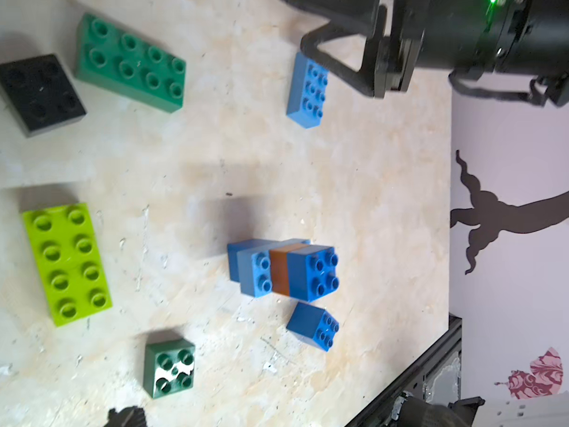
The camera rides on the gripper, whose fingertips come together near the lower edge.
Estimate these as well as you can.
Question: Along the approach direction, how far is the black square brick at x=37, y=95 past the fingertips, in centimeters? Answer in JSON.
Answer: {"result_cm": 12.2}

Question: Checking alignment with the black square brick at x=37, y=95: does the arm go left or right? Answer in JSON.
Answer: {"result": "left"}

